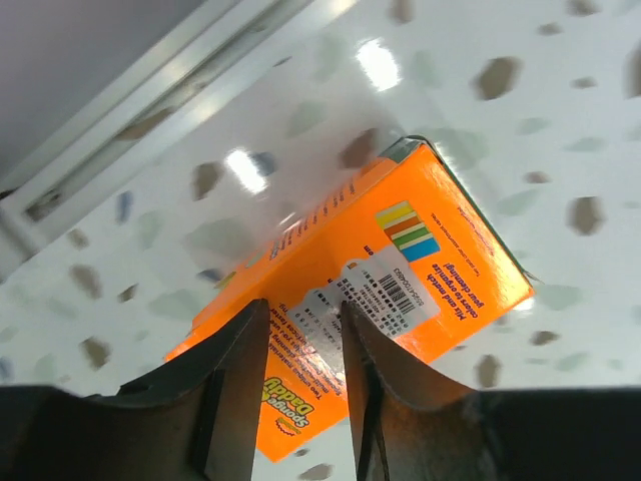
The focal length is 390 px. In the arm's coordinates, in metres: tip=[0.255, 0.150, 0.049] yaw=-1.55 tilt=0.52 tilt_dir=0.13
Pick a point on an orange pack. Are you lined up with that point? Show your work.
Orange pack: pixel (399, 243)
Where the gripper would land: (305, 308)
Offset right in the picture ≈ 0.033 m
Offset up in the picture ≈ 0.029 m
Picture right, in the arm's axes = (cos(yaw), sin(yaw)) = (cos(-1.55), sin(-1.55)) = (0.021, -1.000)
Picture up, in the arm's axes = (-sin(yaw), cos(yaw)) = (1.000, 0.021)
Move = offset right · picture right + offset up · picture up = 0.033 · (0.021, -1.000) + 0.029 · (1.000, 0.021) = (0.030, -0.032) m
Target = tip + move = (0.255, 0.150) + (0.030, -0.032) = (0.285, 0.118) m
Distance to move = √(0.030² + (-0.032)²) = 0.044 m
Lined up (within 0.02 m)? 0.044 ≥ 0.02, so no
